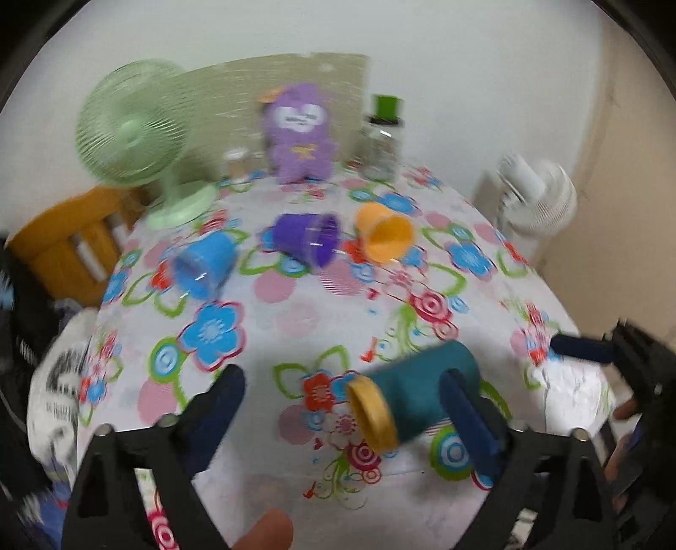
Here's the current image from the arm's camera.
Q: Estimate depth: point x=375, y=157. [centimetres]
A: approx. 47.6 centimetres
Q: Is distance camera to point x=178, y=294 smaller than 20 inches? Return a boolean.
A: true
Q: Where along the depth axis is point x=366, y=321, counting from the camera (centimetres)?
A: approx. 28.8 centimetres
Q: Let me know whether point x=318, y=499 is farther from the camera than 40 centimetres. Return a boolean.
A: false
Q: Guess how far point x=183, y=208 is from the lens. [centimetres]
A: approx. 41.8 centimetres
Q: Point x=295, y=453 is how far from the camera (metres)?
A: approx. 0.195 metres
